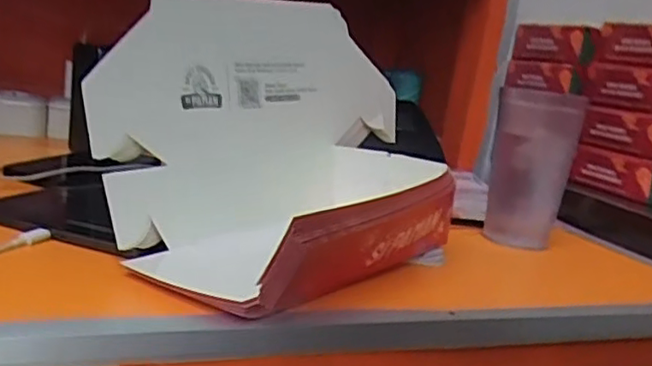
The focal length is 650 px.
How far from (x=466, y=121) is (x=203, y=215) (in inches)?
18.28

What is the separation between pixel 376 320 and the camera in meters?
0.40

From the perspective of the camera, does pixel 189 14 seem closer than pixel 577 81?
Yes

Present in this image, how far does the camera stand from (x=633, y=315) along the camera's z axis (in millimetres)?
475

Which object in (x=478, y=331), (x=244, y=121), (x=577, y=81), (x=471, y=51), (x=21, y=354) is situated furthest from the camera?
(x=577, y=81)

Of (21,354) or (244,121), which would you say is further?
(244,121)

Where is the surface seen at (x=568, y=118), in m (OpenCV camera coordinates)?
(0.232, -0.062, 0.618)

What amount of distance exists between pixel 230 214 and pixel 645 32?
0.82 m

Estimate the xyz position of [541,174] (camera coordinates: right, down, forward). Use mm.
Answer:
(203, -8, 608)

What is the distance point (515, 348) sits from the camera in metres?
0.43

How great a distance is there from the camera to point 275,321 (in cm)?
37.4

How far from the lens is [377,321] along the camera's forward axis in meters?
0.40

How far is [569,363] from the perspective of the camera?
0.46 m

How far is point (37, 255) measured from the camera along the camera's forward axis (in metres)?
0.44

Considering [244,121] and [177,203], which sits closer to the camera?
[244,121]

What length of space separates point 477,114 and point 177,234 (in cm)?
50.4

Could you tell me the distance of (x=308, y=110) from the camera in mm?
571

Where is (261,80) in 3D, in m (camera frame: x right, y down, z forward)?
(-0.053, -0.084, 0.530)

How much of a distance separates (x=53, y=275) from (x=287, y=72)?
0.24 metres

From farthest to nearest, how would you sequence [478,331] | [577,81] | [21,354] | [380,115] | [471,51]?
[577,81], [471,51], [380,115], [478,331], [21,354]

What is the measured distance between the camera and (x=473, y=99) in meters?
0.94

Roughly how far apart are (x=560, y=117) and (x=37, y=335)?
48.8 cm

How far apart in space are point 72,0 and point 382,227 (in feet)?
1.06
